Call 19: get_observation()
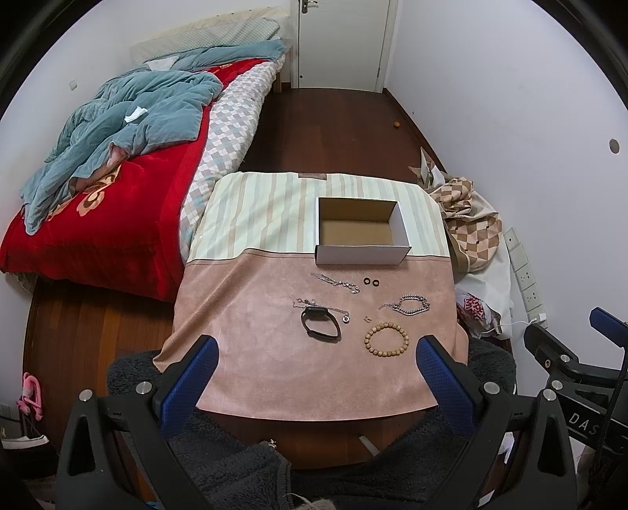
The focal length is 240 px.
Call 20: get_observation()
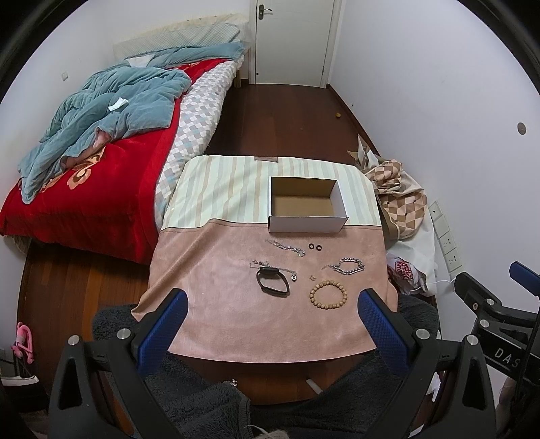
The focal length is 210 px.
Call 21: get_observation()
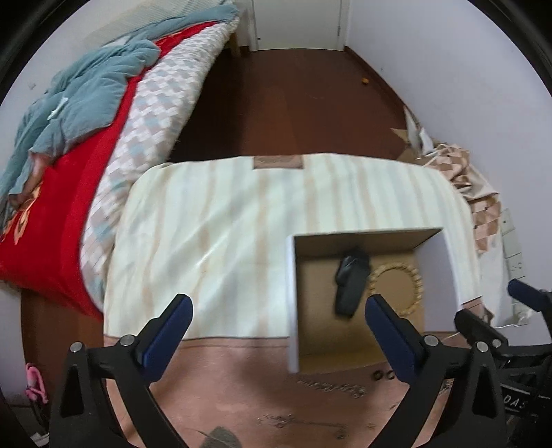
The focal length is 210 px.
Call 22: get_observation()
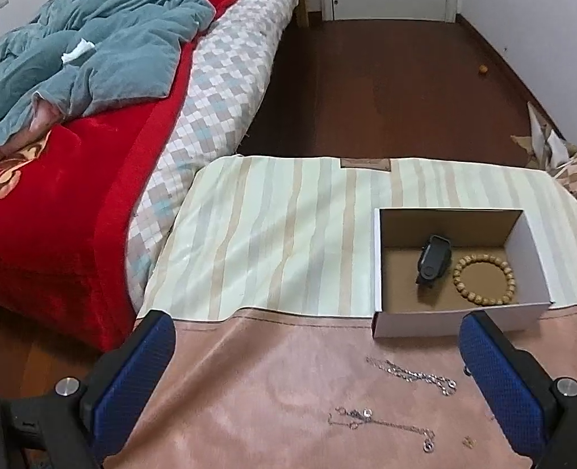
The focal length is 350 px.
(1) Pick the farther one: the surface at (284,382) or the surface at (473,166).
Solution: the surface at (473,166)
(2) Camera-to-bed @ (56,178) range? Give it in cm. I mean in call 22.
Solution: 49.0 cm
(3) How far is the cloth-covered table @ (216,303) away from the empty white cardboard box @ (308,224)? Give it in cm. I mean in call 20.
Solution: 26.6 cm
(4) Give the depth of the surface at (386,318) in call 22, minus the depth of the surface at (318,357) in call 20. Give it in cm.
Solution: -5.5 cm
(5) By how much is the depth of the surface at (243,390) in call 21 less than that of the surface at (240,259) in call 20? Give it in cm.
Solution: 26.5 cm
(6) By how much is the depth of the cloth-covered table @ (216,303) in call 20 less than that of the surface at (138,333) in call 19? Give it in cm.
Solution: 39.1 cm
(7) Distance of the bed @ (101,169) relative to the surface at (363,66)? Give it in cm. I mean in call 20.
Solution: 188.7 cm
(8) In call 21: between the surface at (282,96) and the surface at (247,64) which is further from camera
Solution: the surface at (247,64)
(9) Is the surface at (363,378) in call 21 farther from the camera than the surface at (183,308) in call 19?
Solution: no
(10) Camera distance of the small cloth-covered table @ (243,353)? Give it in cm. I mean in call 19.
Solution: 38.9 cm
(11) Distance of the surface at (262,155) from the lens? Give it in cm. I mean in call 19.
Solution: 133.2 cm
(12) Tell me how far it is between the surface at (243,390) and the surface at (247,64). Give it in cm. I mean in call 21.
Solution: 192.2 cm
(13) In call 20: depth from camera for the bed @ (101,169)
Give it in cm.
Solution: 51.6 cm
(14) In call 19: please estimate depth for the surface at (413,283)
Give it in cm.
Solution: 46.6 cm
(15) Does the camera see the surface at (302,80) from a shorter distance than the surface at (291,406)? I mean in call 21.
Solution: no
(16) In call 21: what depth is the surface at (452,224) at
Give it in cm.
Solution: 25.0 cm
